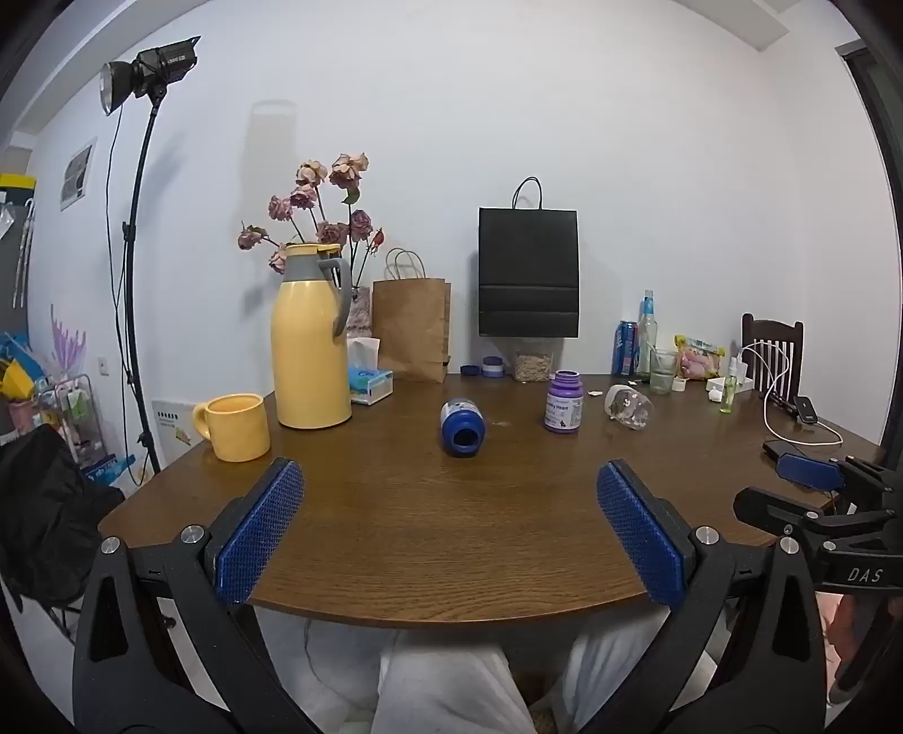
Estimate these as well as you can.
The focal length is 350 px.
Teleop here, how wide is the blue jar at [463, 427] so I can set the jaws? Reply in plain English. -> 6 centimeters wide.
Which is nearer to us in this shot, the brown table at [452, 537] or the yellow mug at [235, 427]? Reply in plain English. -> Going with the brown table.
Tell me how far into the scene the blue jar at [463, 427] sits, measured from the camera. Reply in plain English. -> It's about 46 centimeters away.
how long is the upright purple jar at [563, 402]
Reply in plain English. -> 11 centimeters.
